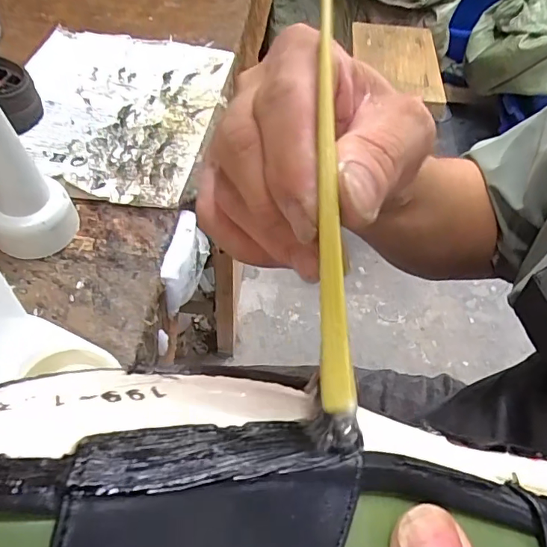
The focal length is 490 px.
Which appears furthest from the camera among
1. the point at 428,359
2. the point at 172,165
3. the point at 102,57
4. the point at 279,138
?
the point at 428,359

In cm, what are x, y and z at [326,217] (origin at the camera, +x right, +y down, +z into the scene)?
(1.4, -1.5, 13.3)

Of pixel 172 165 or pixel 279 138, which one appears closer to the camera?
pixel 279 138

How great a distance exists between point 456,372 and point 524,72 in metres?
0.724

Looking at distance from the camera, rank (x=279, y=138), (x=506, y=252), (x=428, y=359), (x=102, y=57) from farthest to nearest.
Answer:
(x=428, y=359) > (x=102, y=57) > (x=506, y=252) > (x=279, y=138)

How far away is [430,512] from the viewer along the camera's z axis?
0.386 ft

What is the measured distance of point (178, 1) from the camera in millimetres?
721

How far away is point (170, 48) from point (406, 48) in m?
0.693

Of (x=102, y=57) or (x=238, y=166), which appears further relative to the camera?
(x=102, y=57)

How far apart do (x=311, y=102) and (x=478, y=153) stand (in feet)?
0.847

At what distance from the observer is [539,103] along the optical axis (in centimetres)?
121.5

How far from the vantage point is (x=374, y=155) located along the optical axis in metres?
0.148

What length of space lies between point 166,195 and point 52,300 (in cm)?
14.0

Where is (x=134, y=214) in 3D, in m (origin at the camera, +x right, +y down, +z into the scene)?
(-0.130, -0.055, 0.459)

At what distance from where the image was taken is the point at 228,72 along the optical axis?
615 millimetres

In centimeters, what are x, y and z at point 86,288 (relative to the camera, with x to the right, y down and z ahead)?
(-15.5, 1.3, 40.6)

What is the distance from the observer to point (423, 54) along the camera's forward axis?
1132 millimetres

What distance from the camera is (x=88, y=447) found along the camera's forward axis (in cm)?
10.4

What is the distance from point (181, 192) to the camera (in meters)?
0.469

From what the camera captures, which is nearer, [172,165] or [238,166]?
[238,166]

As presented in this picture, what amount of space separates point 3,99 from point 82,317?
262mm

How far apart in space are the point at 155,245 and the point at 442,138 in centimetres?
143.5

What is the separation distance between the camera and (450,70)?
154.3cm
